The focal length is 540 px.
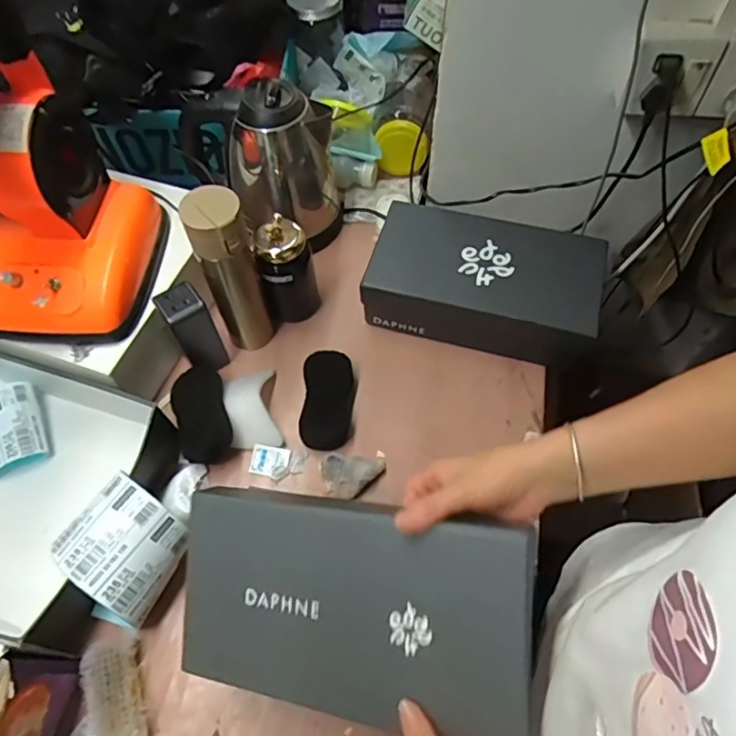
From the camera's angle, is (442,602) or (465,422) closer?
(442,602)

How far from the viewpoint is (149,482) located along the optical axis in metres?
0.657

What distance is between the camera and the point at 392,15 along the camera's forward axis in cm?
94.4

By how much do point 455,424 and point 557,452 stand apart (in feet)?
0.946

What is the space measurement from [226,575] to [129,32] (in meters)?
0.771

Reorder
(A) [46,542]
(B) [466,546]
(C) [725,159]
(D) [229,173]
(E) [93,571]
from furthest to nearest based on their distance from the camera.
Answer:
(D) [229,173] > (A) [46,542] > (C) [725,159] > (E) [93,571] > (B) [466,546]

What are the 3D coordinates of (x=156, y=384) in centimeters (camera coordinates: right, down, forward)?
(-27.6, 2.2, 70.5)

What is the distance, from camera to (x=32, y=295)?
59.7 centimetres

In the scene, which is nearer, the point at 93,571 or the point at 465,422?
the point at 93,571

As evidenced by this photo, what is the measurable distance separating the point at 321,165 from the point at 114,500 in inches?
19.82

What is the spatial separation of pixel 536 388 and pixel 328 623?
0.415 metres

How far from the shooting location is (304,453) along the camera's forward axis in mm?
672

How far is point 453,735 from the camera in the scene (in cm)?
38.7

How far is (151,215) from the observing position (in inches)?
27.07

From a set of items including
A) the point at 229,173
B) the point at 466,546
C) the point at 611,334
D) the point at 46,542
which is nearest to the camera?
the point at 466,546

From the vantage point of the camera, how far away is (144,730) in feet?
1.698

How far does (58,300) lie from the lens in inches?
23.51

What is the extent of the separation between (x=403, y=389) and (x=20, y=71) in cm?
53.5

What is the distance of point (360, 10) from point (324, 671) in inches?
40.85

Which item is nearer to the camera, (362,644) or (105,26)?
(362,644)

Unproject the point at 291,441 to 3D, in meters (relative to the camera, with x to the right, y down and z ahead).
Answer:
(-0.096, 0.092, 0.677)

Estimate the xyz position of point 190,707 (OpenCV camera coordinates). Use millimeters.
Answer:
(-180, 343, 545)

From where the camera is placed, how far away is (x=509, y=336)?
27.49 inches
